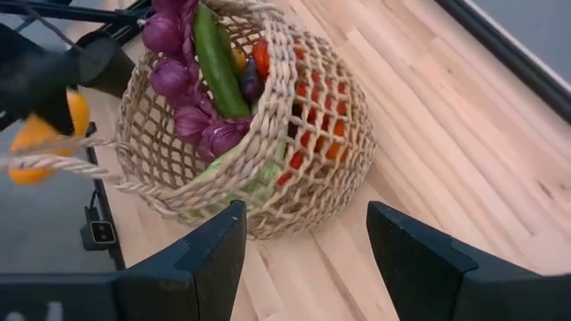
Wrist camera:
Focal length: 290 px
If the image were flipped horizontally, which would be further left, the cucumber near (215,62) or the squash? The cucumber.
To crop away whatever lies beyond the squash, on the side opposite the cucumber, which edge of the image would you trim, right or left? Left.
